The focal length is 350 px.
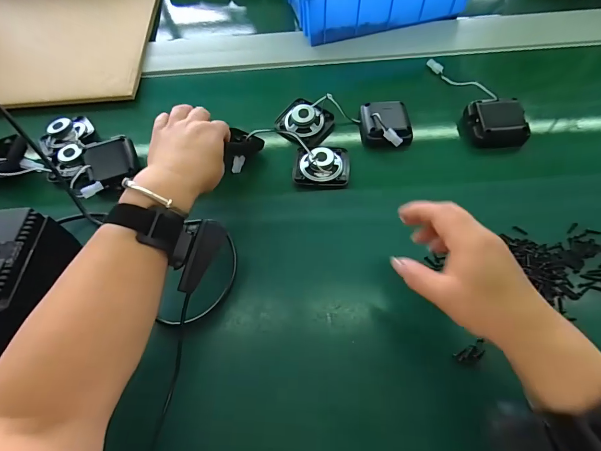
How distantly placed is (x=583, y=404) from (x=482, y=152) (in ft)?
1.126

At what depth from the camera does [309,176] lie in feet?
1.476

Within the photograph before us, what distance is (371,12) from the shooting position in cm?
55.4

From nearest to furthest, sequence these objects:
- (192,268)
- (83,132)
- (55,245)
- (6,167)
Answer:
(192,268) < (55,245) < (6,167) < (83,132)

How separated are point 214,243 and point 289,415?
0.699 feet

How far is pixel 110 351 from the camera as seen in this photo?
253 millimetres

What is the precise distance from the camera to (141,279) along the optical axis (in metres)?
0.275

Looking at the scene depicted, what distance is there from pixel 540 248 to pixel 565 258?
2.5cm

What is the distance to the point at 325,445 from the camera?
379mm

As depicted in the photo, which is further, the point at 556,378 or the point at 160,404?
the point at 160,404

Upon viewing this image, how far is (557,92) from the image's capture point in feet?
2.453

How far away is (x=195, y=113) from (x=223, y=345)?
0.851 ft

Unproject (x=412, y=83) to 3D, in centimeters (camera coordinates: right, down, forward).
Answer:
(22.2, -28.2, 69.0)

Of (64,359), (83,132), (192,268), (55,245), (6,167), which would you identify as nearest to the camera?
(64,359)

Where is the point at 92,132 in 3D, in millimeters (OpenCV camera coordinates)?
(-301, -135, 496)

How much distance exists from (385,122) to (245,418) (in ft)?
1.294

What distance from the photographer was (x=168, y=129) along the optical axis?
1.171 feet

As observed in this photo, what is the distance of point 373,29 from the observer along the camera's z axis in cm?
58.3

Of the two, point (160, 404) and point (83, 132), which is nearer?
point (160, 404)

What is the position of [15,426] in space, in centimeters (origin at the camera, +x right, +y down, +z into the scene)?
(-16.7, 11.8, 20.2)

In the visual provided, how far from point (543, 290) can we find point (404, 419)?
19.8cm

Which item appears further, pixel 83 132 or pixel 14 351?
pixel 83 132

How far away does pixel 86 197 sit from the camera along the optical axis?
0.432 metres
